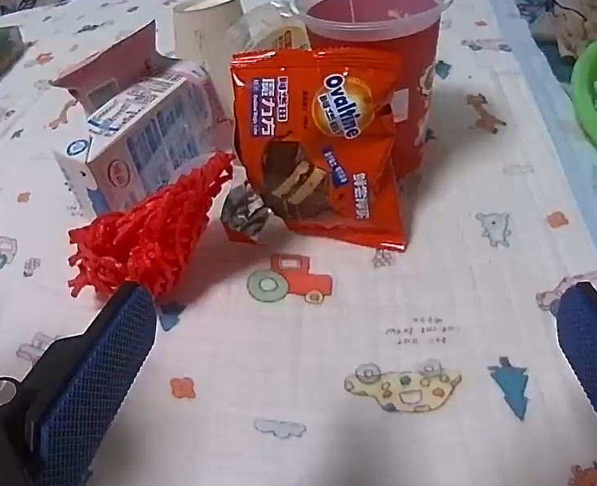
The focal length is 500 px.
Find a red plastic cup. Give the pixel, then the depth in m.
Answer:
(376,30), 0.222 m

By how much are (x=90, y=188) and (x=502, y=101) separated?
0.976 ft

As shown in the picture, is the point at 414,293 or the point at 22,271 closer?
the point at 414,293

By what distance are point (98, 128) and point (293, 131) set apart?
0.13 m

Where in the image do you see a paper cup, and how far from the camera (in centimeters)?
(208, 23), 32.3 centimeters

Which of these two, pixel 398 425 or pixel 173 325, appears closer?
pixel 398 425

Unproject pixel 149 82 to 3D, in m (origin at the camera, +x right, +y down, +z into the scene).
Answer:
(-0.099, -0.100, 0.303)

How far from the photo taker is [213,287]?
26.6cm

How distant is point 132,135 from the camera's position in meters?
0.28

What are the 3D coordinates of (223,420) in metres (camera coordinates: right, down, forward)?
(-0.035, 0.081, 0.214)

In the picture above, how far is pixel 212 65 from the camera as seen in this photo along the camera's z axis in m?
0.31

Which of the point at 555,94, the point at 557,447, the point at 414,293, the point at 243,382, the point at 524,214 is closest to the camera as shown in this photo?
the point at 557,447

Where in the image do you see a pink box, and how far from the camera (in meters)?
(113, 72), 0.292 meters

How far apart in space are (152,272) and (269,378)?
0.245 ft

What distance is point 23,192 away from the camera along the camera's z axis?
349 millimetres

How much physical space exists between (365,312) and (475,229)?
8.2cm

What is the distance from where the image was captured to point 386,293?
0.820 ft

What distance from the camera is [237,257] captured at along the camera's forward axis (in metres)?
0.28

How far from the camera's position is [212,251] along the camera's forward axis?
0.931ft

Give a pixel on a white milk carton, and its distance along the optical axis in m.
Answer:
[145,142], 0.286 m

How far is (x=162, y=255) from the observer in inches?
9.36

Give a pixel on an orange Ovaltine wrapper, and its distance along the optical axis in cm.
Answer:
(327, 145), 23.9 cm

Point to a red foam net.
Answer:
(152, 234)
